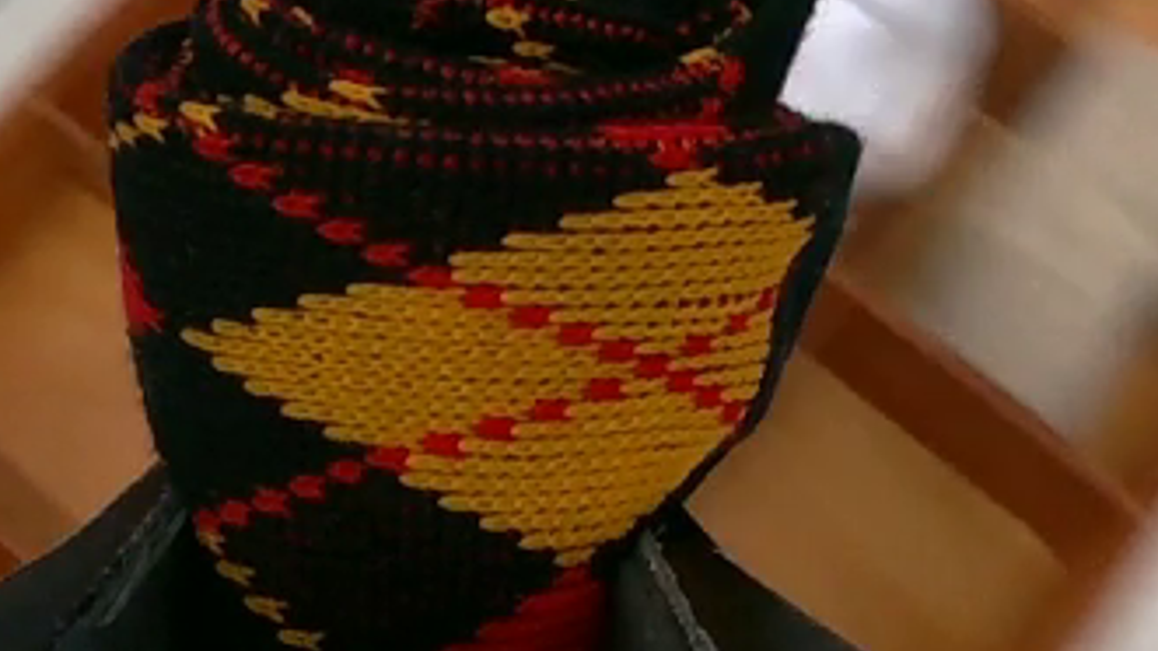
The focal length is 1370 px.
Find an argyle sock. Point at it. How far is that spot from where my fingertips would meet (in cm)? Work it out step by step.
Where the fingertips would meet: pixel (419, 480), depth ≈ 14.9 cm
Argyle sock: pixel (474, 211), depth ≈ 9.6 cm
Ahead = object depth - fingertip depth = 9.6 - 14.9 = -5.3 cm
Right of the fingertips ≈ 0.6 cm
Down from the fingertips ≈ -2.5 cm
Distance = √(ahead² + right² + down²) = √((-5.3)² + 0.6² + (-2.5)²) = 5.9 cm
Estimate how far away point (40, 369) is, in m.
0.34
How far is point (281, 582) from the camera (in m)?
0.11
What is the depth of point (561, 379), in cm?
10.3
